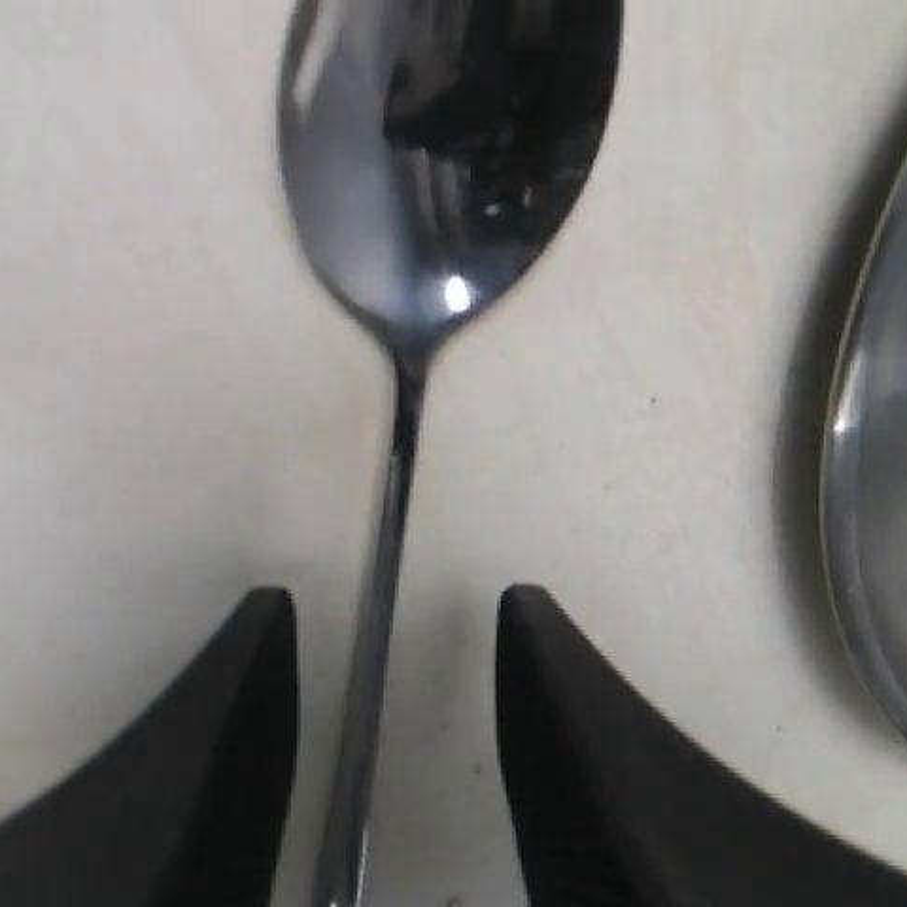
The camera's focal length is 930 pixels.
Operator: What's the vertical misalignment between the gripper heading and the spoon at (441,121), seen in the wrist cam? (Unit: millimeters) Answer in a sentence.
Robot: Nudge it 65 mm up.
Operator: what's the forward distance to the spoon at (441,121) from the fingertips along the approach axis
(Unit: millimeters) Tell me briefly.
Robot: Around 15 mm forward.
